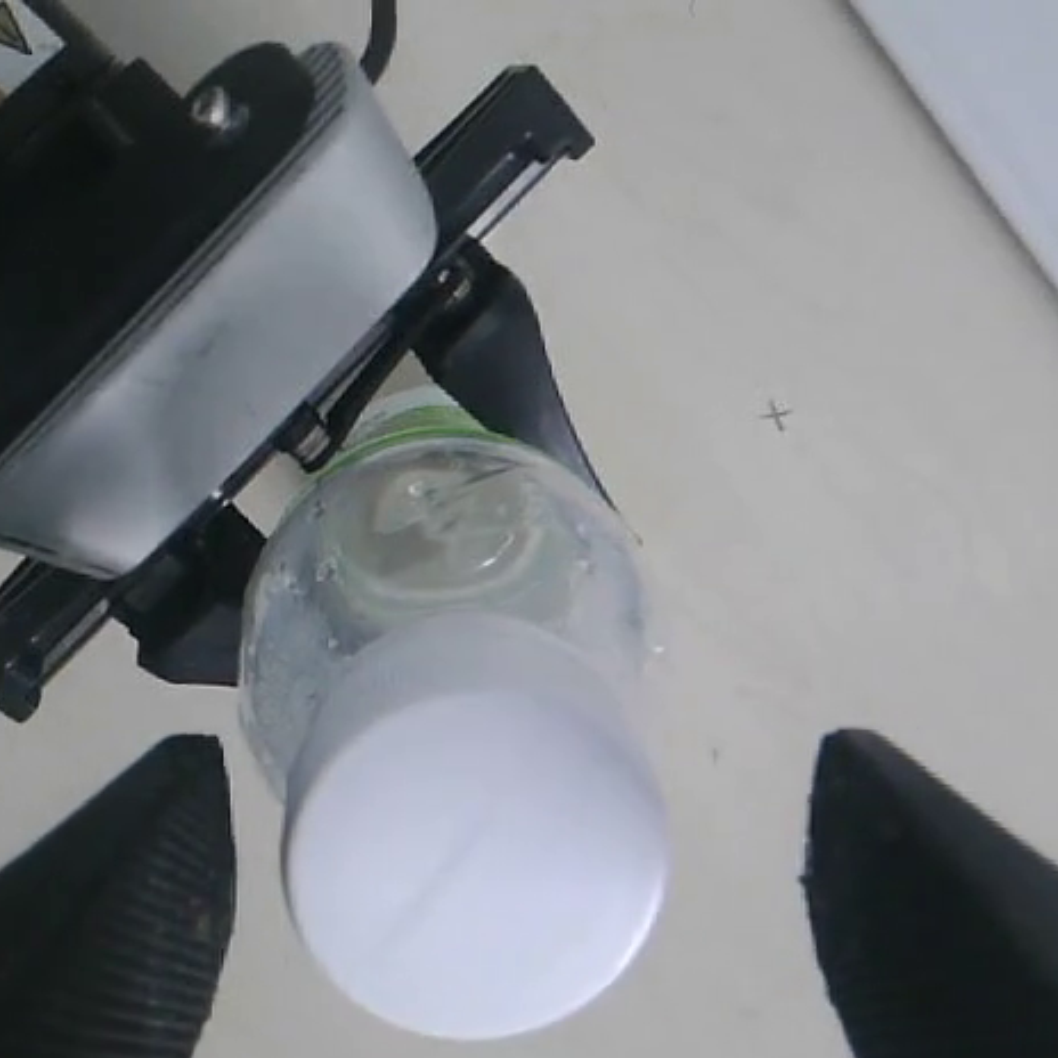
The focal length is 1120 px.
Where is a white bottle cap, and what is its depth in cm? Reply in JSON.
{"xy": [477, 837], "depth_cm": 11.6}
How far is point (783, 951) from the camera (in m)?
0.35
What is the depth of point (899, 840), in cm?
9.6
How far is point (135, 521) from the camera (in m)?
0.15
